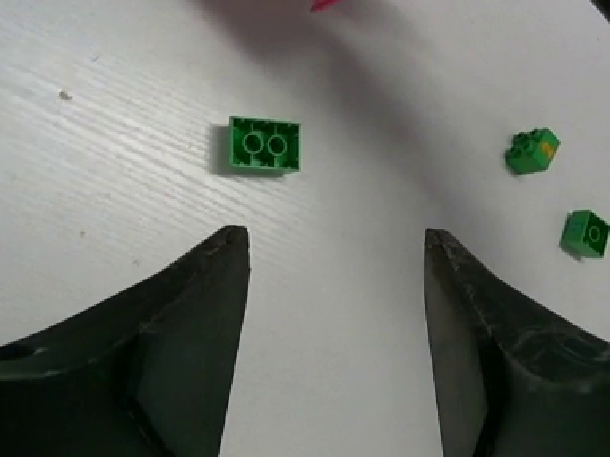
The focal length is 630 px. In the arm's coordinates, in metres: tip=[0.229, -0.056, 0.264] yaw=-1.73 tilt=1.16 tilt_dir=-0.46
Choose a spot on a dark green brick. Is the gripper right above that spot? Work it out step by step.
Dark green brick: pixel (268, 147)
Spot straight below the gripper: (106, 268)
Offset right in the image ~ 0.087 m
Offset up in the image ~ 0.076 m
Image right, in the arm's axes = (cos(yaw), sin(yaw)) = (cos(-1.73), sin(-1.73)) = (-0.159, -0.987)
Image up, in the arm's axes = (-sin(yaw), cos(yaw)) = (0.987, -0.159)
Move = offset right * image right + offset up * image up = 0.087 * (-0.159, -0.987) + 0.076 * (0.987, -0.159) = (0.061, -0.098) m
Goal = tip + move = (0.229, -0.056) + (0.061, -0.098) = (0.290, -0.154) m
Distance to move = sqrt(0.061**2 + (-0.098)**2) = 0.115 m
Lined up (within 0.02 m)? 0.115 >= 0.02, so no
